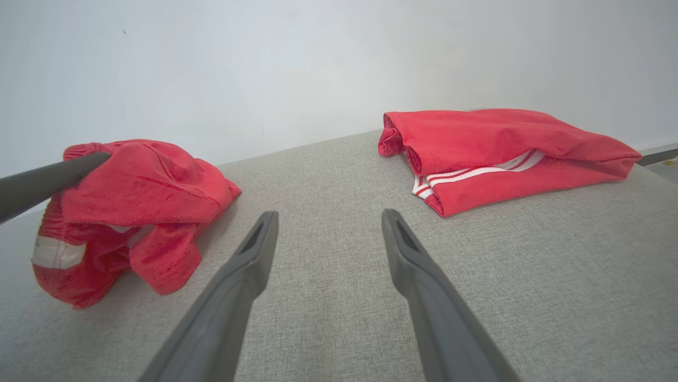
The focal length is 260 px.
distance from the garment near [143, 185] to point [142, 254] is roughly 5.3 cm
Along the camera's viewing axis, the garment near [143, 185] is 19.0 cm out.
In this image, the depth of point [390, 189] is roughly 26.9 cm.
Of the two, point [347, 356] and point [346, 280], the farther is point [346, 280].
